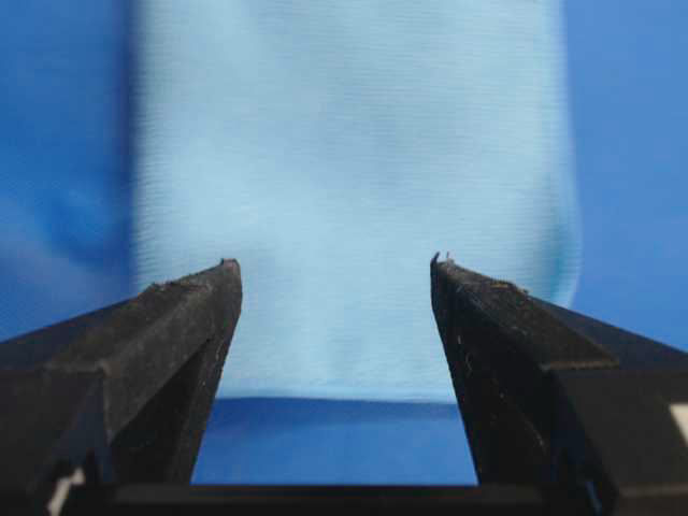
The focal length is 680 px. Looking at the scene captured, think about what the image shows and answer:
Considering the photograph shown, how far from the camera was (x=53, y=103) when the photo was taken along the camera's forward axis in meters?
0.227

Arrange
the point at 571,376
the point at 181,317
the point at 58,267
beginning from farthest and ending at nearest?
the point at 58,267, the point at 181,317, the point at 571,376

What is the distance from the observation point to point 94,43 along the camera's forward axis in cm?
23.2

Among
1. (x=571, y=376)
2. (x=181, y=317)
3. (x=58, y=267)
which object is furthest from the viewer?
(x=58, y=267)

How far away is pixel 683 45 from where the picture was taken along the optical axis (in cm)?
26.9

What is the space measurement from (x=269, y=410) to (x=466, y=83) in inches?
5.30

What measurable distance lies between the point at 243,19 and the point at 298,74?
2.8 centimetres

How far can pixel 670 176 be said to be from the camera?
260 mm

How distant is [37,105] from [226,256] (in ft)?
0.264

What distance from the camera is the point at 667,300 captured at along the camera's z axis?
250 mm

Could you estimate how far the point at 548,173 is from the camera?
249 mm

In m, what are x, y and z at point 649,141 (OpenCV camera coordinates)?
(0.122, -0.043, 0.261)

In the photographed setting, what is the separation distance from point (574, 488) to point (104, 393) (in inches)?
2.43

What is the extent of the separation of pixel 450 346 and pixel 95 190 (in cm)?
13.4

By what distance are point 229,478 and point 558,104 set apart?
0.580 ft

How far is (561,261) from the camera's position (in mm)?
244

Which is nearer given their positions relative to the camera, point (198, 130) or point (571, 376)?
point (571, 376)

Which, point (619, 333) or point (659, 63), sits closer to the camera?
point (619, 333)

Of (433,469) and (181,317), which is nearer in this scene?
(181,317)

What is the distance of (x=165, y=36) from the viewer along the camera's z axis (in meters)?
0.235

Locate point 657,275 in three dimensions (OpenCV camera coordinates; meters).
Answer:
(0.120, 0.008, 0.251)

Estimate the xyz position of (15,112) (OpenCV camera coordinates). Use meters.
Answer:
(-0.104, -0.047, 0.224)

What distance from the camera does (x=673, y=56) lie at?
0.879ft
